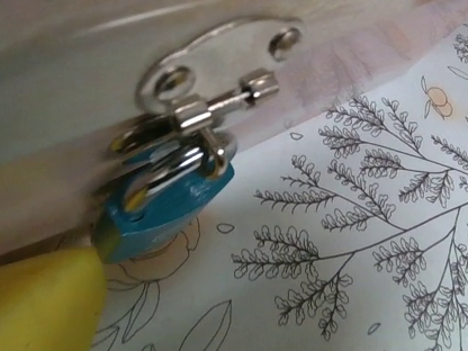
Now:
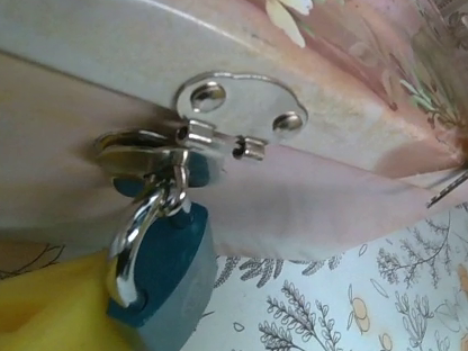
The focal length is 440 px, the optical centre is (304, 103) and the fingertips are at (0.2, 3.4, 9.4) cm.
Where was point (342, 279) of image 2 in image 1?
[412, 74]
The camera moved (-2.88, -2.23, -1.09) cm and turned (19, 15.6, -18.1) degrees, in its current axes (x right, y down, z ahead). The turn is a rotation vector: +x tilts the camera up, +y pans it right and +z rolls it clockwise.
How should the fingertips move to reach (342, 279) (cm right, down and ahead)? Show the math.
Match in image 1: (412, 74)
Lens distortion: small
Corrected for the turn = (412, 74) rotated by (-19, -15.6, 18.1) degrees = (273, 237)
Disparity in x = 273 - 342 = -69 px
Pixels from centre = 273 - 304 = -31 px
Depth = (focal length * move right - pixels from centre * move ahead) / disparity = (440 * (-2.88) - (-31) * (-1.09)) / (-69) = (-1267.2 - 33.79) / (-69) = -1300.99 / (-69) = 18.9 cm
Right of the camera = (x - centre x) * depth / focal length = (342 - 304) * 18.9 / 440 = 1.6 cm
Down from the camera = (y - centre y) * depth / focal length = (279 - 103) * 18.9 / 440 = 7.6 cm
Offset = (right, down, depth) - fingertips = (1.6, 7.6, 18.9) - (0.2, 3.4, 9.4) = (1.4, 4.2, 9.5) cm
Between the fingers? no
